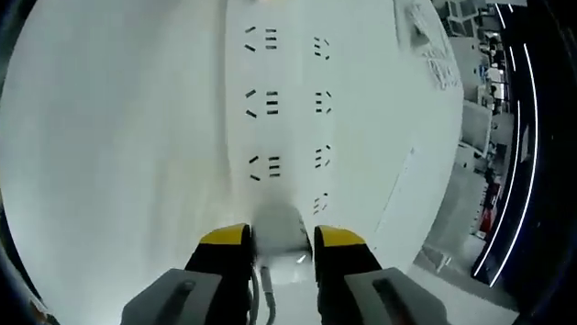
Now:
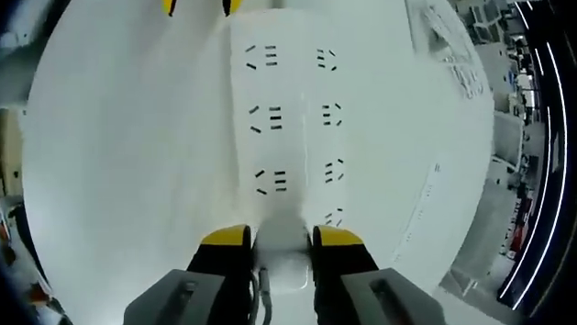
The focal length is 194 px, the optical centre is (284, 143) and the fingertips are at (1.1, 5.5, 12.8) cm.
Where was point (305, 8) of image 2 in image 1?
out of view
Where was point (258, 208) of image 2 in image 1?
[251, 195]
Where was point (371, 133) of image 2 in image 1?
[356, 120]
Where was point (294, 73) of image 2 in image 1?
[291, 59]
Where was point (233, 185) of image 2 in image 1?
[225, 170]
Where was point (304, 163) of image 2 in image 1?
[296, 149]
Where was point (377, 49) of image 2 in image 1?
[365, 41]
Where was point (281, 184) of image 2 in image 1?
[274, 169]
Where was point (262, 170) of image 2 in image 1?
[256, 156]
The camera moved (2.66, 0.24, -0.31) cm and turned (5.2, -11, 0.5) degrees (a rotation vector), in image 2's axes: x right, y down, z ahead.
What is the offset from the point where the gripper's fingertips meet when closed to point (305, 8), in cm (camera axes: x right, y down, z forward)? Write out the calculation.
In image 1: out of view, so can't triangulate
Estimated depth ≈ 15.8 cm
Right of the camera ≈ 2.1 cm
Down from the camera ≈ -13.3 cm
From the fingertips = (right, down, depth) - fingertips = (2.1, -13.3, 15.8) - (1.1, 5.5, 12.8) = (1.0, -18.8, 3.0) cm
Between the fingers? no
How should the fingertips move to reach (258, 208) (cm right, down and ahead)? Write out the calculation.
In image 1: (251, 195)
Lens distortion: small
With the camera's turn undone = (251, 195) rotated by (-5.2, 11, -0.5) degrees = (289, 214)
Shift in x = 289 - 258 = 31 px
Pixels from centre = 289 - 284 = 5 px
Depth = (focal length * move right - pixels from centre * move ahead) / shift = (194 * 2.66 - 5 * (-0.31)) / 31 = (516.04 - (-1.55)) / 31 = 517.59 / 31 = 16.7 cm
Right of the camera ≈ -2.4 cm
Down from the camera ≈ 5.9 cm
From the fingertips = (right, down, depth) - fingertips = (-2.4, 5.9, 16.7) - (1.1, 5.5, 12.8) = (-3.5, 0.4, 3.9) cm
Between the fingers? no
